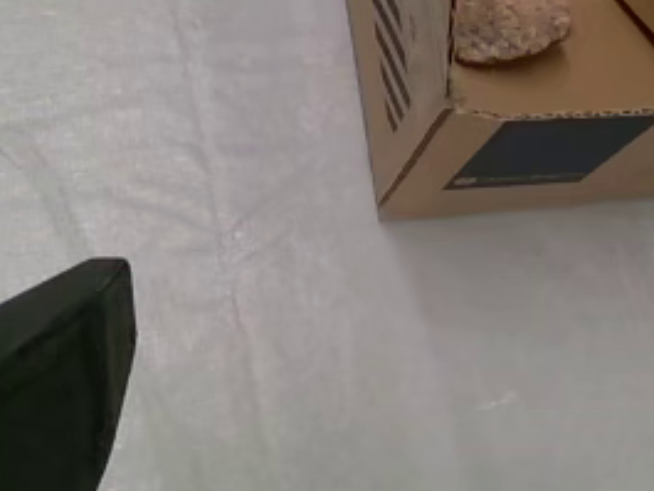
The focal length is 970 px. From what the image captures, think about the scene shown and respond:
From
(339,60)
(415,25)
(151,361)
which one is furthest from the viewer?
(339,60)

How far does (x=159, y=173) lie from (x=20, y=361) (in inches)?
11.21

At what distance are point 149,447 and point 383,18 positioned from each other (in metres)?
0.17

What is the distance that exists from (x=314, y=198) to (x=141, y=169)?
2.55 inches

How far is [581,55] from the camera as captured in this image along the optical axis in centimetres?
39.6

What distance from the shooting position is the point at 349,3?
0.39 metres

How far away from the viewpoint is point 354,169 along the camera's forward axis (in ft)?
1.23

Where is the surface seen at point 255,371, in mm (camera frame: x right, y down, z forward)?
(-24, 44, 351)

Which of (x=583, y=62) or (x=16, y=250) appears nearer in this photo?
(x=16, y=250)

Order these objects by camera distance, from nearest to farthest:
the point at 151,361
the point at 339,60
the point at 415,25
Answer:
the point at 415,25, the point at 151,361, the point at 339,60

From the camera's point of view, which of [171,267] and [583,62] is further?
[583,62]

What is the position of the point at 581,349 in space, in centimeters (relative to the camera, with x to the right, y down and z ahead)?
(9.7, 3.9, 37.0)

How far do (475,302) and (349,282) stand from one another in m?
0.05

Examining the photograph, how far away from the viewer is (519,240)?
0.38m

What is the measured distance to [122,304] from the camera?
107mm

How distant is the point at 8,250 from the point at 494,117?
0.589 feet

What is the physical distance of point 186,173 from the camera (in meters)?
0.36

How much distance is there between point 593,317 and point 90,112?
20.6cm

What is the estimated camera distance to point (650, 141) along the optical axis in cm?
31.1

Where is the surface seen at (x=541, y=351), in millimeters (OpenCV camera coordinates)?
(81, 40, 368)

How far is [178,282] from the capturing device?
35.5 cm

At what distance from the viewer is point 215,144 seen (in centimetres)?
36.9
